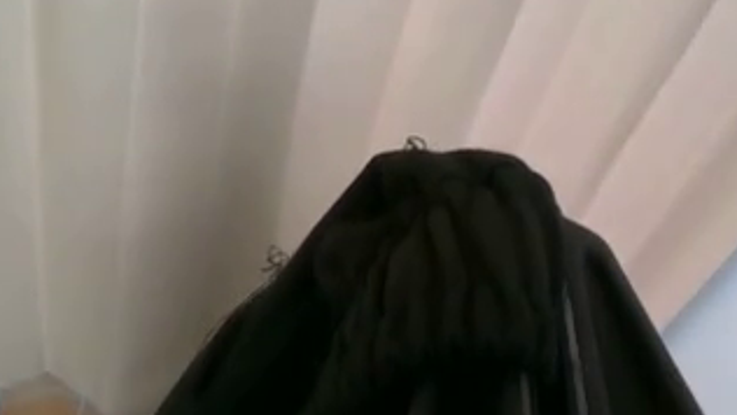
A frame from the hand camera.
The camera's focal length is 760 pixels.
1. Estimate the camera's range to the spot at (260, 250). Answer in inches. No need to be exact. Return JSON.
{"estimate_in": 38}
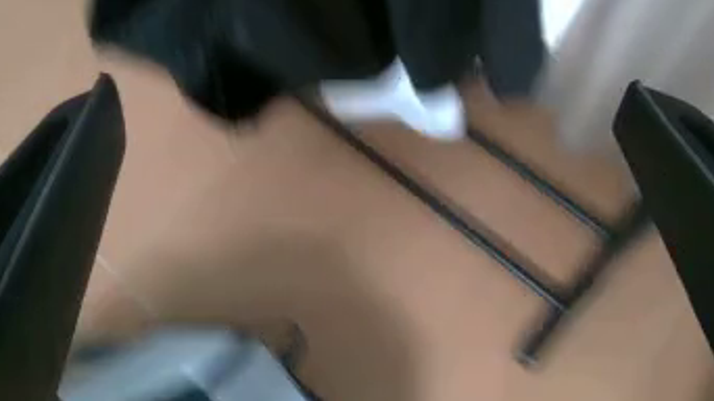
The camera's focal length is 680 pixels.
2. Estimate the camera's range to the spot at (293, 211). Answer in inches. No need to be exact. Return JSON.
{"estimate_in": 52}
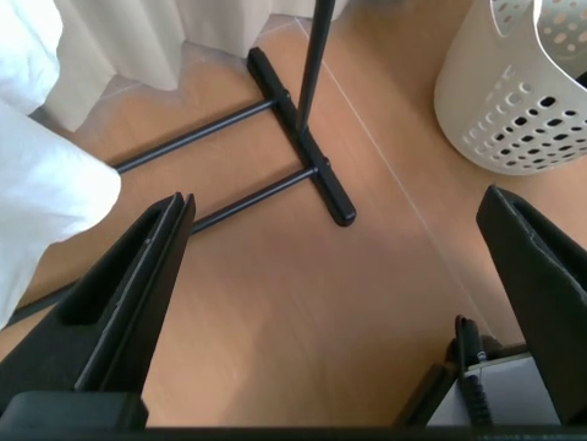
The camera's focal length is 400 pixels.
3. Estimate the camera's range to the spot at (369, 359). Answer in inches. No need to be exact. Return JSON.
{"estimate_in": 27}
